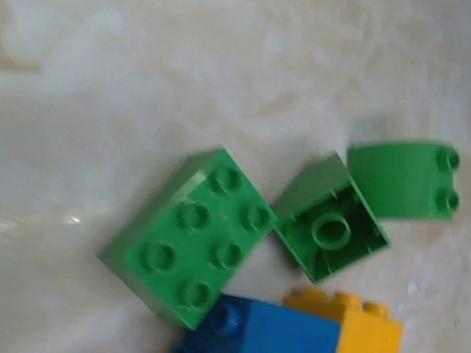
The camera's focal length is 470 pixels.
Q1. Would the green brick located at (327, 227) be too wide for fingers opened to 20 mm?
a. No
b. Yes
A1. b

Q2. Which way sideways should the green brick located at (327, 227) move so that it sits halfway across the photo horizontally?
a. left
b. right
A2. a

